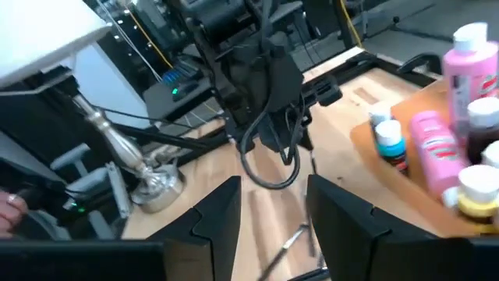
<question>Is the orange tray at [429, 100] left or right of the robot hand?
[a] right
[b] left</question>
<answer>a</answer>
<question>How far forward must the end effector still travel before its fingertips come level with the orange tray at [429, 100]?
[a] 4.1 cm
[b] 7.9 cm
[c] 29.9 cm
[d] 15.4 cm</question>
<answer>c</answer>
